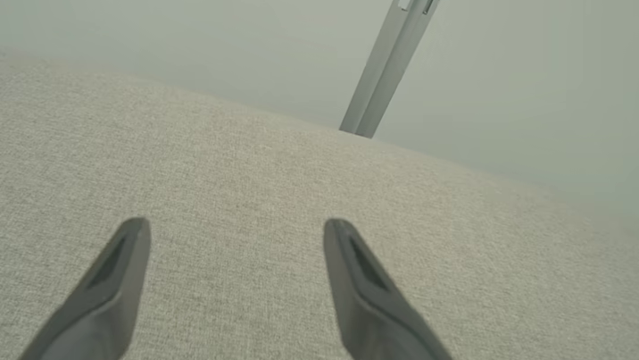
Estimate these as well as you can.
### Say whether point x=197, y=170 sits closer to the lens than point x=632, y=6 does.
yes

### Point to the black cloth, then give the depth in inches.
This image doesn't seem to have a black cloth in it.

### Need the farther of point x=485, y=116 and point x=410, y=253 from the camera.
point x=485, y=116

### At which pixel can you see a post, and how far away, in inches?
x=410, y=16, 29.0 in

